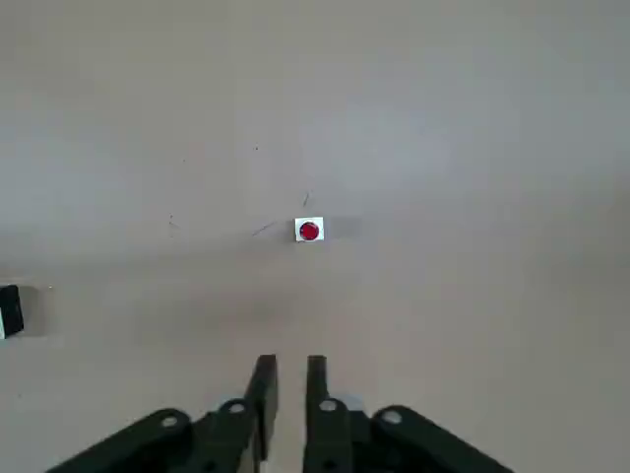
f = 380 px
camera-to-pixel 586,287 distance (inches): 22.0
lens-to-pixel 303,370 distance (inches): 22.6
spatial distance pixel 319,259 to pixel 586,287 (inches): 15.6
depth to pixel 86,215 (inches): 21.4
